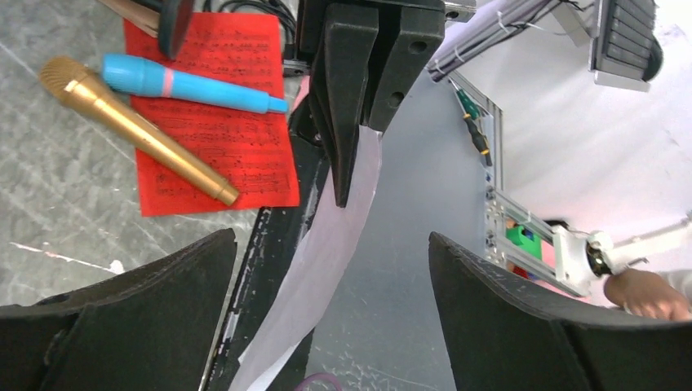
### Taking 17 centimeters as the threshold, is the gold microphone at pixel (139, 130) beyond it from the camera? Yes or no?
Yes.

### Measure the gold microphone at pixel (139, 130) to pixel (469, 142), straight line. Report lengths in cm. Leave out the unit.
71.2

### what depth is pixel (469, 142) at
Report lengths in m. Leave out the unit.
0.859

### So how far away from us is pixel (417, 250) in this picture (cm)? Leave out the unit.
64.6

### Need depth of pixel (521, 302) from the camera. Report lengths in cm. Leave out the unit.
7.7

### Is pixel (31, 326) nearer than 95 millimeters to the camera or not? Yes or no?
Yes.

